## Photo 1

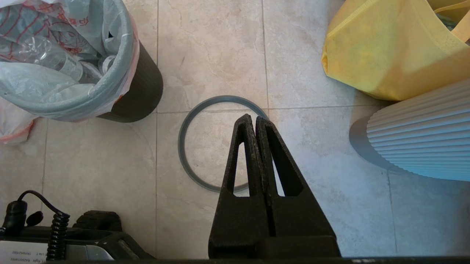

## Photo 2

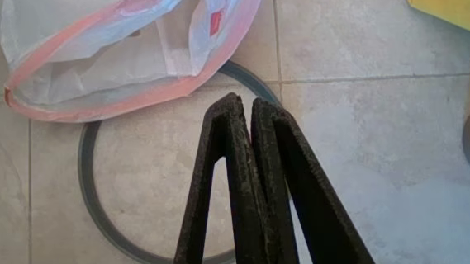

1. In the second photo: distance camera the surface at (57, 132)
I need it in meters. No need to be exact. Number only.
0.63
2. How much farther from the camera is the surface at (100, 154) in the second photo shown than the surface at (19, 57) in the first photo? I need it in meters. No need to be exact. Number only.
0.21
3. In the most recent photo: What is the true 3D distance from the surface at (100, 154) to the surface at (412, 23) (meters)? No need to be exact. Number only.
0.42
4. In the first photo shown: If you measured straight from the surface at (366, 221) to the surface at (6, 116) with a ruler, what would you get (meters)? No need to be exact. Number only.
0.99
